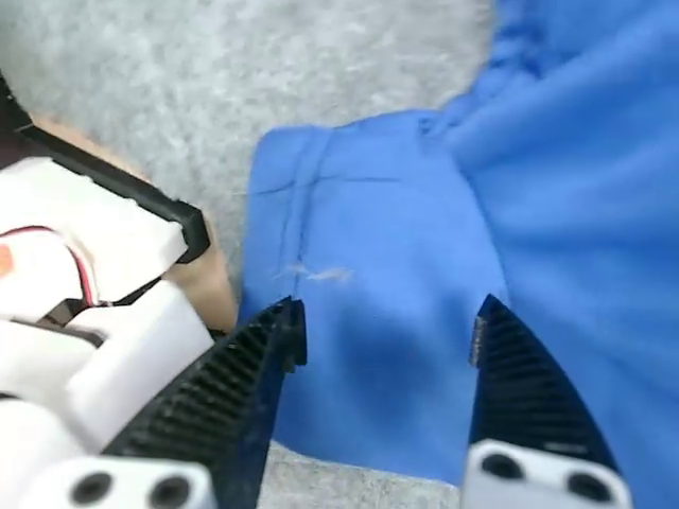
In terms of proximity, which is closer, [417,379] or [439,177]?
[439,177]

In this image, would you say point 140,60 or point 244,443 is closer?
point 244,443

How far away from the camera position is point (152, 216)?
14.8 cm

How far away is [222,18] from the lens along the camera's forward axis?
11.8 cm

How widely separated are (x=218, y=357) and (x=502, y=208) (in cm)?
7.9

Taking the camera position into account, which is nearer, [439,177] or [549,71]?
[549,71]

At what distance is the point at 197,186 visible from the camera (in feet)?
0.476

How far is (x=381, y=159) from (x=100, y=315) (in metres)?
0.097

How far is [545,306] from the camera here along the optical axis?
135 mm

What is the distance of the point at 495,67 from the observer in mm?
108

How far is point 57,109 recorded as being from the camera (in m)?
0.144

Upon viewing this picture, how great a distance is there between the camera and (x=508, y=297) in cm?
13.6

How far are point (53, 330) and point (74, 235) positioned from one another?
1.09 inches

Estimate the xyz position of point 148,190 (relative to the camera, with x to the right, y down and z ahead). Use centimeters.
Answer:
(-5.7, -1.8, 14.9)

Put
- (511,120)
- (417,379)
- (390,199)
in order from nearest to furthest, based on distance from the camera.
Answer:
(511,120) → (390,199) → (417,379)

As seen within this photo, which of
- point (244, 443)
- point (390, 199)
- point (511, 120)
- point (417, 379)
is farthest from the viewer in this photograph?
point (417, 379)

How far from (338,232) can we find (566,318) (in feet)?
0.223

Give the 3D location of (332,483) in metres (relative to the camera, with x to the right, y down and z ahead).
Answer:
(-0.001, 0.102, 0.209)

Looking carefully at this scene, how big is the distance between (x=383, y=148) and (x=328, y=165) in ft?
0.053

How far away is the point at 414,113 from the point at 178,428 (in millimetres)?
86

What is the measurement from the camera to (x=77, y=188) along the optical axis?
0.482ft

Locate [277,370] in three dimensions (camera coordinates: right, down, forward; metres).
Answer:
(-0.013, 0.029, 0.115)

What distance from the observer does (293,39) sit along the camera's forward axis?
11.6cm
